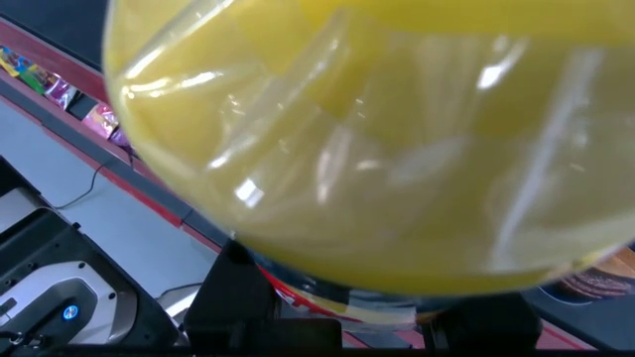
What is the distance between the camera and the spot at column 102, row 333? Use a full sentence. Measured from the camera, the spot at column 102, row 333 is 37 centimeters away.
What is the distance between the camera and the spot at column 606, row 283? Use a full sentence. Measured from the camera, the spot at column 606, row 283 is 21 centimeters away.
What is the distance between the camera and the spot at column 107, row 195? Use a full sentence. Measured from the camera, the spot at column 107, row 195 is 131 centimeters away.
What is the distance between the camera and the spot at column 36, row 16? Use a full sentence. Measured from the camera, the spot at column 36, row 16 is 47 centimeters away.
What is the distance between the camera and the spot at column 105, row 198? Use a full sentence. Measured from the camera, the spot at column 105, row 198 is 131 centimeters away.
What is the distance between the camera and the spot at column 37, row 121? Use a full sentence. Measured from the camera, the spot at column 37, row 121 is 146 centimeters away.
